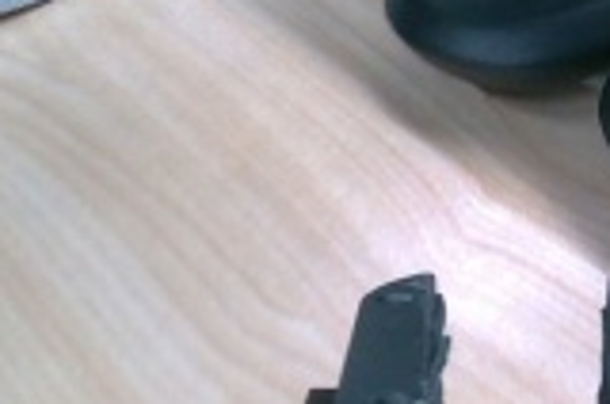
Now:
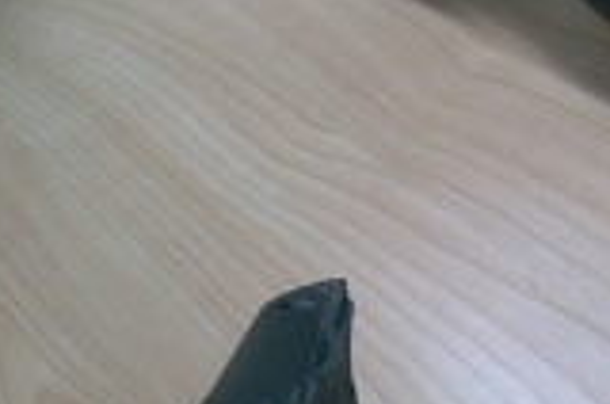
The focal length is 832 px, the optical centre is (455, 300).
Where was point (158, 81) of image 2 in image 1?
[71, 212]
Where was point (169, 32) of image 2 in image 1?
[88, 139]
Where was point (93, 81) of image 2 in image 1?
out of view
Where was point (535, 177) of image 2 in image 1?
out of view
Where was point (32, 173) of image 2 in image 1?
out of view
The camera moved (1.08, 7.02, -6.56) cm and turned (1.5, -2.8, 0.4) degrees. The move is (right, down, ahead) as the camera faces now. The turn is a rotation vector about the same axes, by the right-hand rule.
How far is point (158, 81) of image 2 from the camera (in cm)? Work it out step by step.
Match in image 1: (71, 212)
Lens distortion: small
Without the rotation = (71, 212) rotated by (-1.5, 2.8, -0.4) degrees = (120, 238)
Shift in y = 238 - 81 = 157 px
Pixels from centre = 238 - 300 = -62 px
Depth = (focal length * move down - pixels from centre * move ahead) / shift = (832 * 7.02 - (-62) * (-6.56)) / 157 = (5840.64 - 406.72) / 157 = 5433.92 / 157 = 34.6 cm
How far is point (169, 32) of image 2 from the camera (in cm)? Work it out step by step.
Match in image 1: (88, 139)
Lens distortion: small
Without the rotation = (88, 139) rotated by (-1.5, 2.8, -0.4) degrees = (136, 167)
Shift in y = 167 - 32 = 135 px
Pixels from centre = 167 - 300 = -133 px
Depth = (focal length * move down - pixels from centre * move ahead) / shift = (832 * 7.02 - (-133) * (-6.56)) / 135 = (5840.64 - 872.48) / 135 = 4968.16 / 135 = 36.8 cm
